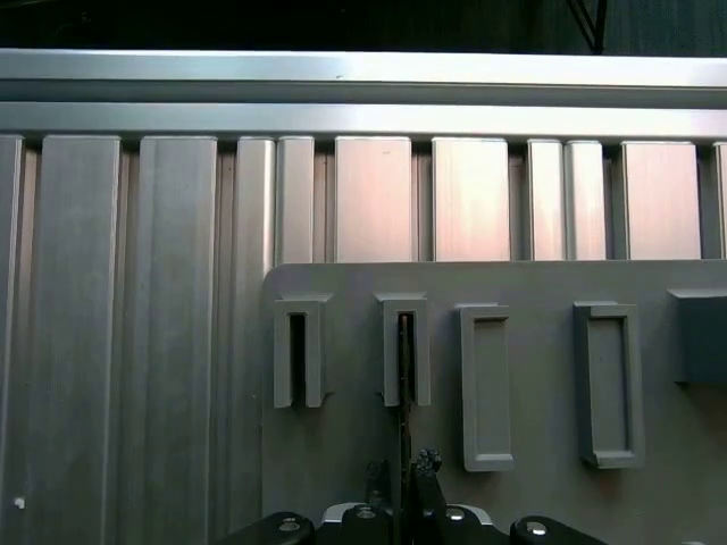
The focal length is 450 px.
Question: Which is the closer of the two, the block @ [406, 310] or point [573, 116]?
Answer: The block @ [406, 310].

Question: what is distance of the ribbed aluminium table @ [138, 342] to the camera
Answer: About 17.5 cm.

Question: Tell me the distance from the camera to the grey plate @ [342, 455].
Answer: About 16.9 cm.

